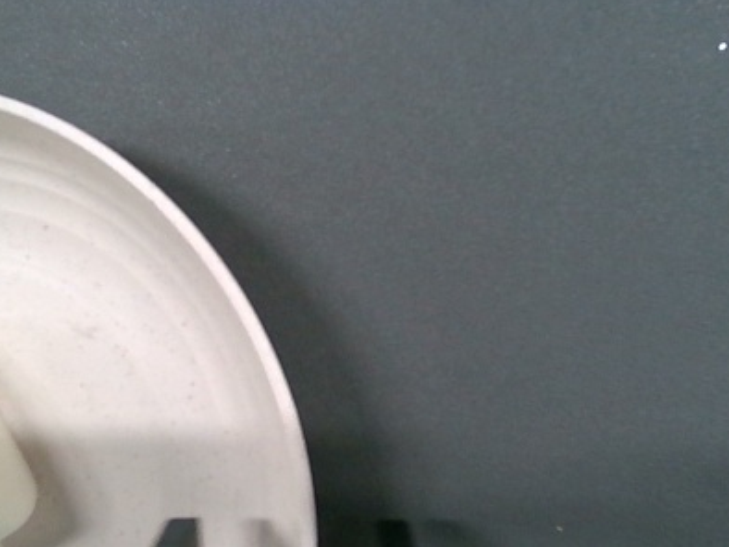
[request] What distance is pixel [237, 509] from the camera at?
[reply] 17 cm
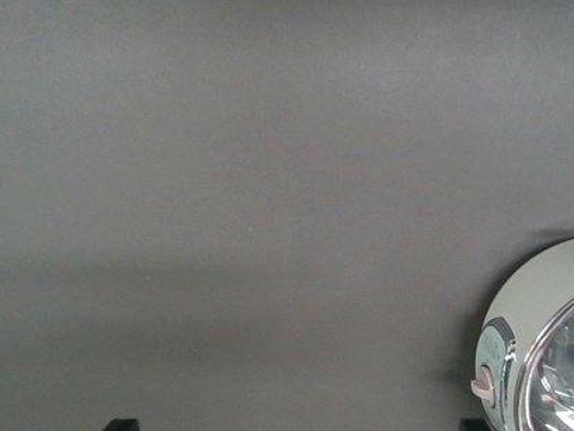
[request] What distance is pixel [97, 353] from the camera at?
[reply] 61 cm
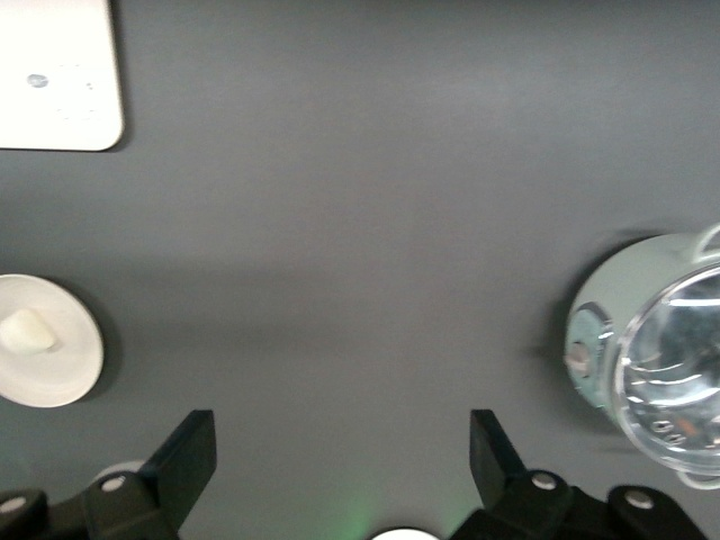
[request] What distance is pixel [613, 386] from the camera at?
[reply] 45 cm
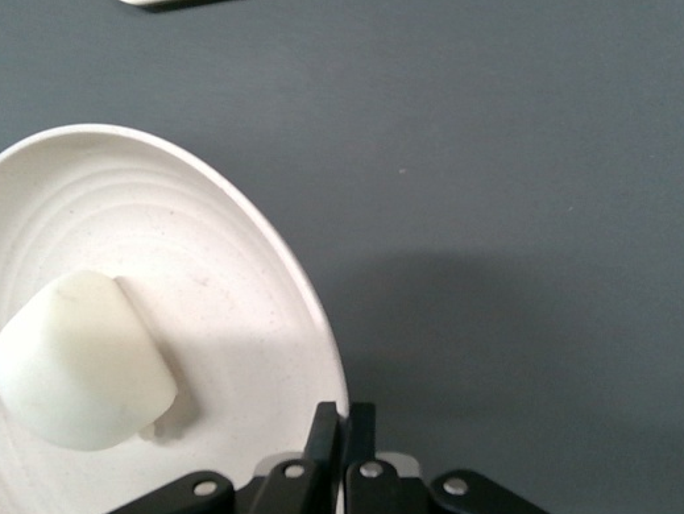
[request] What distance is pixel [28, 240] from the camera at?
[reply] 21 cm
